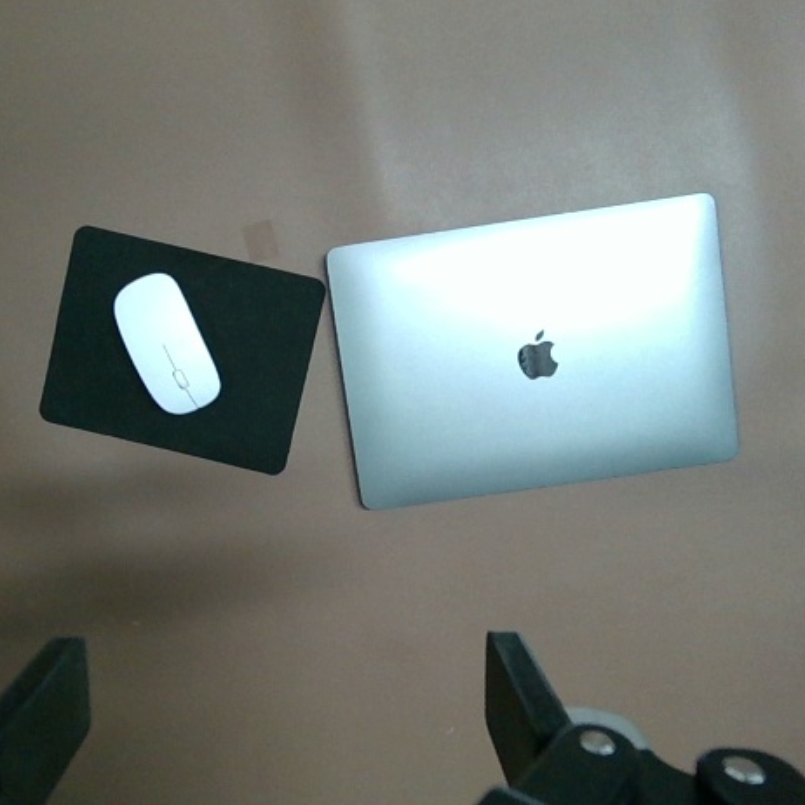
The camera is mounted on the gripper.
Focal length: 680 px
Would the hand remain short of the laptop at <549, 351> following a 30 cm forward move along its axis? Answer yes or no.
yes
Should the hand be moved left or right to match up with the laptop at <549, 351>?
right
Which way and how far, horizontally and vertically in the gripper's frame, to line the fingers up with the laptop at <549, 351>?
17.9 cm to the right, 6.4 cm up
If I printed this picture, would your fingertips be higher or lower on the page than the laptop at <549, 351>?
lower
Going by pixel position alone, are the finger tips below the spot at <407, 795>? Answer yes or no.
no
